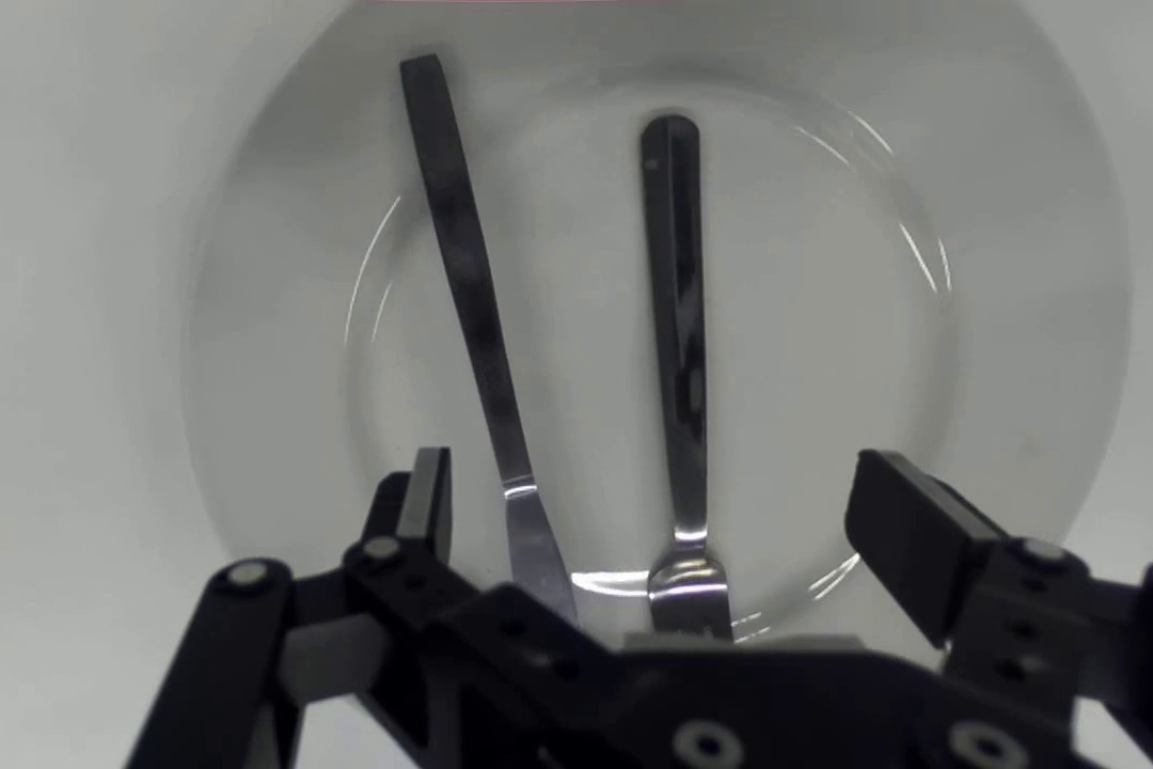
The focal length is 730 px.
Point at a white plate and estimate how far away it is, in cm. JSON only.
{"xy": [919, 273], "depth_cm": 21.4}
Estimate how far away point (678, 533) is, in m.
0.229
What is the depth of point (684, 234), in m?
0.205
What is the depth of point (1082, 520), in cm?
24.6
